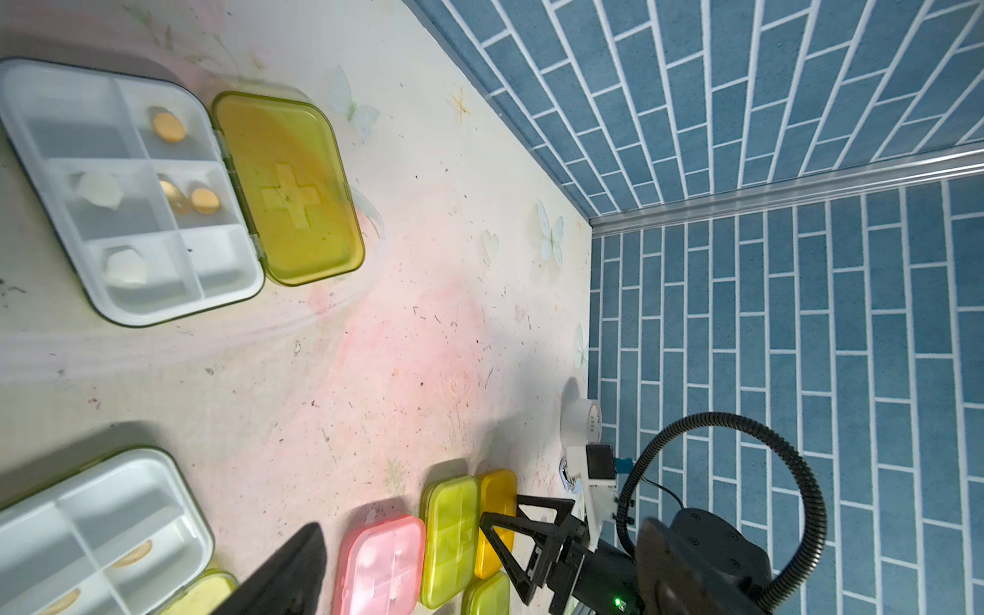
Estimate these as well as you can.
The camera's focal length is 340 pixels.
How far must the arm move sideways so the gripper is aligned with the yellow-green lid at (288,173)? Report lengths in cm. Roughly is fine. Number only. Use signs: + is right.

-12

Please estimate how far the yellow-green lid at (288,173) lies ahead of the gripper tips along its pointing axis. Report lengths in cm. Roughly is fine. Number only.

17

